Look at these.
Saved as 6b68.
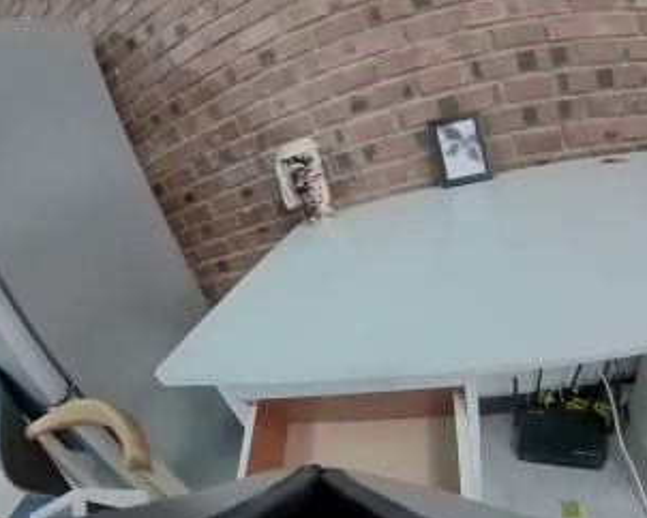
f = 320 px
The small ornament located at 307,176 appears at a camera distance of 69.5 centimeters.
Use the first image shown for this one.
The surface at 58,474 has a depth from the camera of 44.6 centimeters.
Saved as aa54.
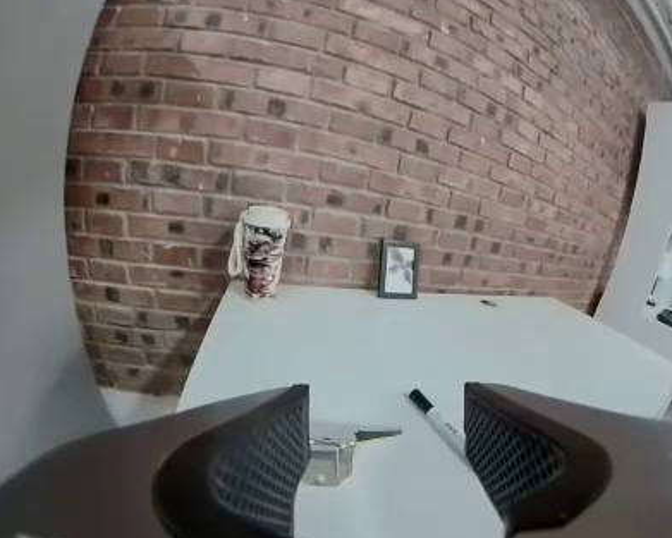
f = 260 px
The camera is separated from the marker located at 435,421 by 27.7 centimeters.
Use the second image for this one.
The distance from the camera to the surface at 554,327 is 58.3 centimeters.
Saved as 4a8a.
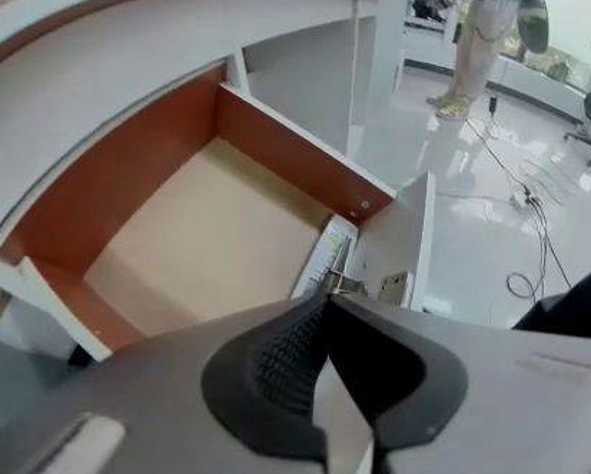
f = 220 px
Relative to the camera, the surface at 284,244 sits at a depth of 30.7 centimeters.
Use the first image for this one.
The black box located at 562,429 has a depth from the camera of 71.8 centimeters.
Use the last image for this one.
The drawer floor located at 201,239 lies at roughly 28.1 centimeters from the camera.
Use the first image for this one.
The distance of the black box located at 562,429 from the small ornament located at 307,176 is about 96.2 centimeters.
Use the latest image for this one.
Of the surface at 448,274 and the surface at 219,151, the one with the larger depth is the surface at 448,274.
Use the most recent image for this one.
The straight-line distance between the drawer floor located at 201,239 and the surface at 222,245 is 2.9 centimeters.
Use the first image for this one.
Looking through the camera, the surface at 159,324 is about 77.6 centimeters away.
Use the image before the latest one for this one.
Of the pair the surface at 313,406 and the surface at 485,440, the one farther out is the surface at 313,406.
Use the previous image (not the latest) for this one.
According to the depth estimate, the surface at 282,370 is 35.6 centimeters from the camera.
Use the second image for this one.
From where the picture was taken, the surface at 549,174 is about 68.8 centimeters away.
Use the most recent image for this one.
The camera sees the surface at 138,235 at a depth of 25.5 centimeters.
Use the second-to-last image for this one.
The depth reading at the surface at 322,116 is 52.7 centimeters.
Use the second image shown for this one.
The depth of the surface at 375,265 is 67.5 centimeters.
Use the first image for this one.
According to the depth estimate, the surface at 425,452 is 38.5 centimeters from the camera.
